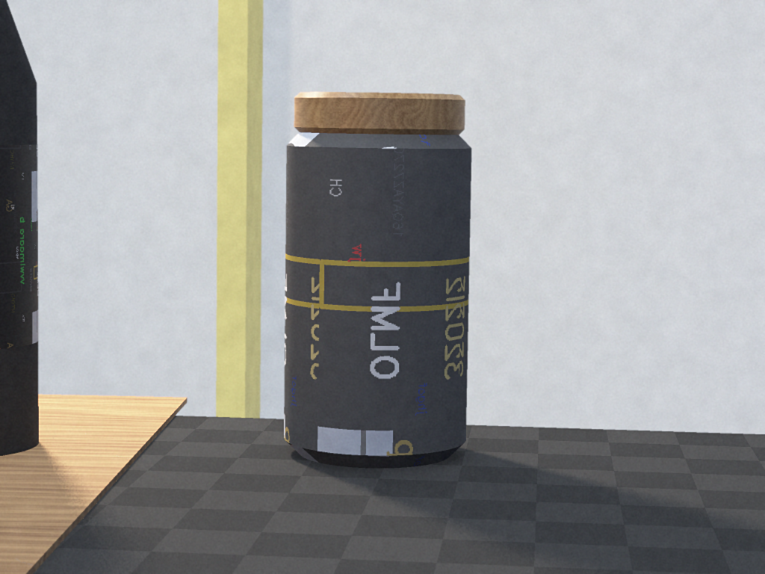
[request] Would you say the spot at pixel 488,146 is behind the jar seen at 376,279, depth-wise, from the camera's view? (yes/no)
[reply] yes
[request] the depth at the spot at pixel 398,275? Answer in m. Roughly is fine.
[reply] 0.6 meters
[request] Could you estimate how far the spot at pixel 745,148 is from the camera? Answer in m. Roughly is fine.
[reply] 3.6 meters
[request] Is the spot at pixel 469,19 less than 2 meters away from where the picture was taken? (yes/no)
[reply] no
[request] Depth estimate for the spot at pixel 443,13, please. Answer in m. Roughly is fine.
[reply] 3.8 meters
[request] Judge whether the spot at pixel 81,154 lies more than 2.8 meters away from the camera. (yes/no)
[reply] yes
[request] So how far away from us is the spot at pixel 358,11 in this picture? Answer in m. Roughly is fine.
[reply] 3.9 meters
